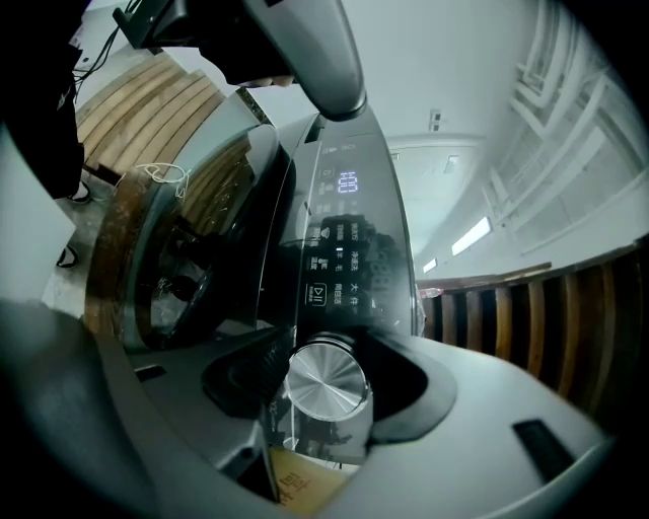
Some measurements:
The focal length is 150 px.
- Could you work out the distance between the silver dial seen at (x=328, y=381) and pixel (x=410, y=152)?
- 184.1 cm
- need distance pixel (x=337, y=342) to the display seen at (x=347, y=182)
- 14.9 cm
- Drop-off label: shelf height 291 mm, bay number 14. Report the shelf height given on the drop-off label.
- The shelf height is 291 mm.
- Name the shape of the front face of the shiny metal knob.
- Round, like a disc.
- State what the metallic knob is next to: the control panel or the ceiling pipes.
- The metallic knob is next to the control panel.
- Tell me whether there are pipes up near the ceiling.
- Yes, there are pale pipes up near the ceiling.
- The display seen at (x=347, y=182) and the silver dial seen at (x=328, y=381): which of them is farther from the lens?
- the display
